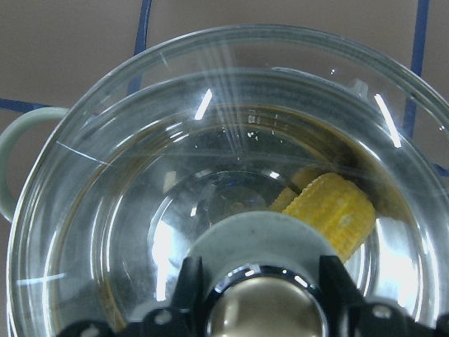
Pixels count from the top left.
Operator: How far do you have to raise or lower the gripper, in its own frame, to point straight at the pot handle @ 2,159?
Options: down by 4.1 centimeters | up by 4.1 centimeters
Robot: up by 4.1 centimeters
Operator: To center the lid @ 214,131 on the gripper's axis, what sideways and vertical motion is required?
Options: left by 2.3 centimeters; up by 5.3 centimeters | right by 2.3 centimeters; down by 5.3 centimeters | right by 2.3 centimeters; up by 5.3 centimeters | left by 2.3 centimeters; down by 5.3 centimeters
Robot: left by 2.3 centimeters; up by 5.3 centimeters
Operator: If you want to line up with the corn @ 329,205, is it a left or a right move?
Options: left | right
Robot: right
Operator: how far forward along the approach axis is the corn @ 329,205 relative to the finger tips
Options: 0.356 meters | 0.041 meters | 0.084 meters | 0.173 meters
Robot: 0.084 meters
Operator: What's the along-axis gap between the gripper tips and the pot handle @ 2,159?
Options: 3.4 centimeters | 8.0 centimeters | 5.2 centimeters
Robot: 5.2 centimeters
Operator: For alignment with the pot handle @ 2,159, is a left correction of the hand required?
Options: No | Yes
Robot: Yes
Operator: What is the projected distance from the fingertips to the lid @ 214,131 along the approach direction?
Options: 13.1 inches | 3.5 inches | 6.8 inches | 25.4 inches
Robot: 3.5 inches
